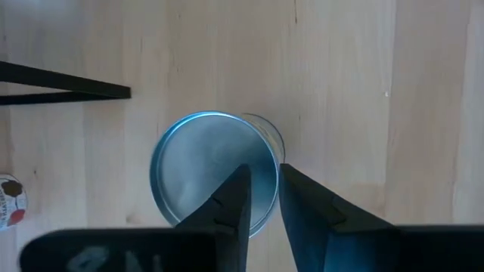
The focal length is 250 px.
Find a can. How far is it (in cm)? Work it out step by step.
Location: (12, 190)
Edge pixels: (13, 177), (13, 225)
Size in the image = 225 - 177 = 48 px
Actual size ≈ 5.2 cm
Distance from the camera = focal length * actual size / size in the image = 250 * 5.2 / 48 = 27.1 cm
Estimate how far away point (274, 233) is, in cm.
21.3
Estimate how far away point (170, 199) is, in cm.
12.8
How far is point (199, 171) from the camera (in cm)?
12.5
